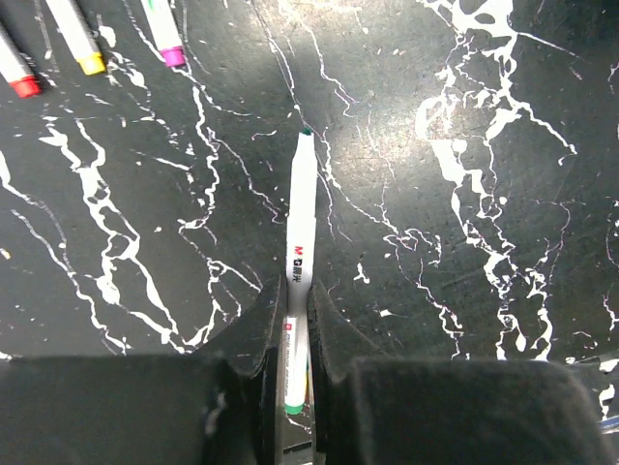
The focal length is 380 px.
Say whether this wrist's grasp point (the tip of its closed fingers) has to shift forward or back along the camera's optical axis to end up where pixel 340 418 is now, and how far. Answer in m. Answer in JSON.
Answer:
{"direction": "back", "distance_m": 0.110}

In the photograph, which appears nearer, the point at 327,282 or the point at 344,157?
the point at 344,157

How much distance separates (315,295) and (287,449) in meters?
0.241

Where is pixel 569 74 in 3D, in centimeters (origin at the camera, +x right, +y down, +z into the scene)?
(13.2, -8.0, 18.6)

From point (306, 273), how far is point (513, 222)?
0.490 feet

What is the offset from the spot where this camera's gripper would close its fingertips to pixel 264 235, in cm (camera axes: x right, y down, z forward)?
(-2.1, -1.8, 7.4)

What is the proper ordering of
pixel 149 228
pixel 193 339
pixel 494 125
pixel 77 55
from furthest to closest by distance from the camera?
1. pixel 193 339
2. pixel 149 228
3. pixel 494 125
4. pixel 77 55

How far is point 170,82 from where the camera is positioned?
7.38 inches

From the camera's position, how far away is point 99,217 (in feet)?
0.717

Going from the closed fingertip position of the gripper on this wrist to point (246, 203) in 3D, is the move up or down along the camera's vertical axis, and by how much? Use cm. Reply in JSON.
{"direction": "up", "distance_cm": 3.6}

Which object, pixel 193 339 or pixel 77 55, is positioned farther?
pixel 193 339

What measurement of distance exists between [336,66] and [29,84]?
14.8 centimetres

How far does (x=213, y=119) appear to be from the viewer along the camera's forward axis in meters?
0.195

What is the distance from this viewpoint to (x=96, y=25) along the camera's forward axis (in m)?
0.177

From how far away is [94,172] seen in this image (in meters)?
0.207

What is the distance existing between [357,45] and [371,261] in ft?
0.391

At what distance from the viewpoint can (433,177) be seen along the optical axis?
0.209 m

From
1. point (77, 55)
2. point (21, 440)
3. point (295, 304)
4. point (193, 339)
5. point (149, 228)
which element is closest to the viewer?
point (21, 440)

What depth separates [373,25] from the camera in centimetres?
17.6

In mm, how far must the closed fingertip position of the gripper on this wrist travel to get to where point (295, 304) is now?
19

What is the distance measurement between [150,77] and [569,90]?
21.0 centimetres

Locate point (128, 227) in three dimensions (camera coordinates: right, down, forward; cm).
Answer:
(-10.2, -0.4, 22.1)

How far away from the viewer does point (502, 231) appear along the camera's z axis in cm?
22.3

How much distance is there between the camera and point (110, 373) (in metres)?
0.033

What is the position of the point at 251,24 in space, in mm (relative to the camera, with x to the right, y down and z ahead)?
(-24, -98, 177)

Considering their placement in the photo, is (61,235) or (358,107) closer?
(358,107)

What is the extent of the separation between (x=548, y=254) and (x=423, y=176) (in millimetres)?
97
